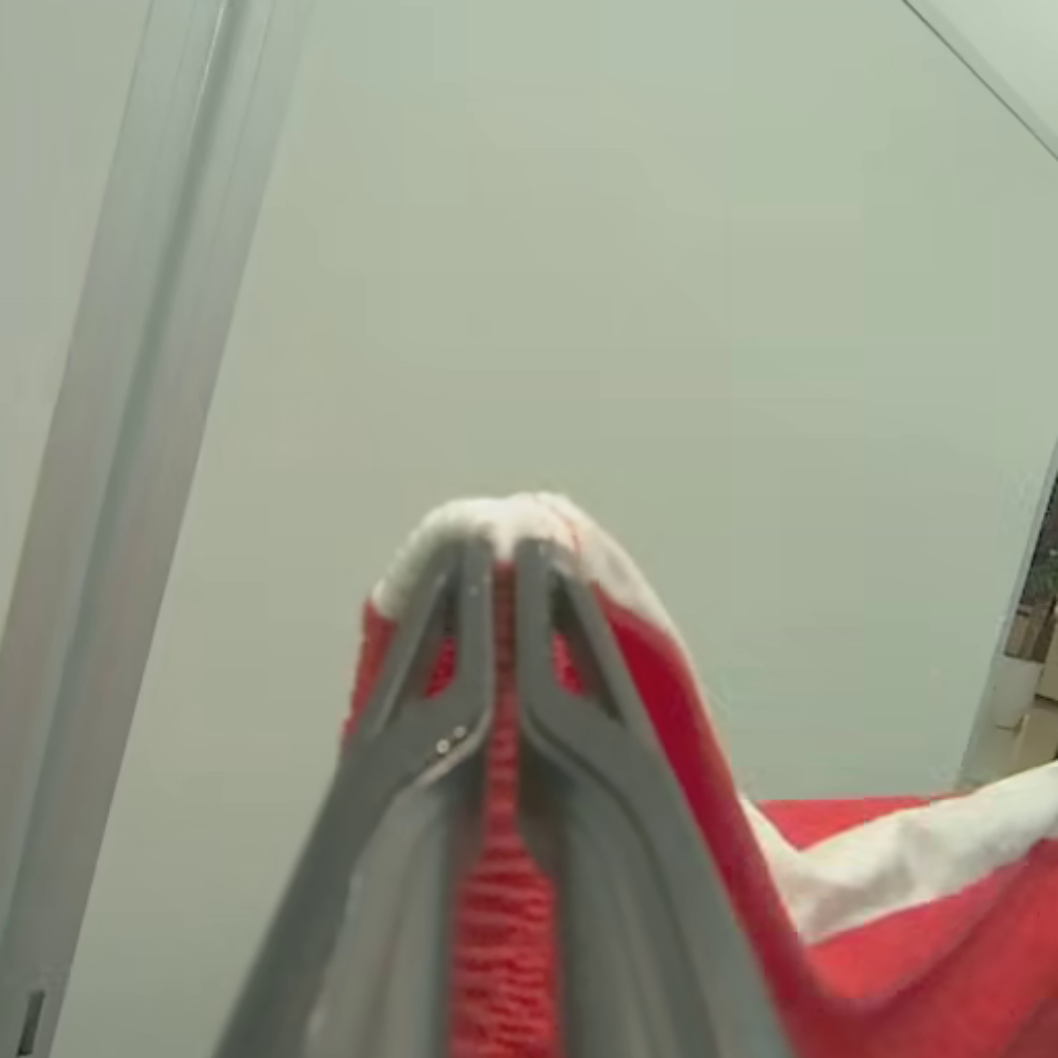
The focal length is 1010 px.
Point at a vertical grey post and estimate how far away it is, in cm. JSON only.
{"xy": [187, 94], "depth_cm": 44.8}
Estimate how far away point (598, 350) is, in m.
0.643
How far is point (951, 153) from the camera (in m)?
0.816
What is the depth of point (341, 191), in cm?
51.2
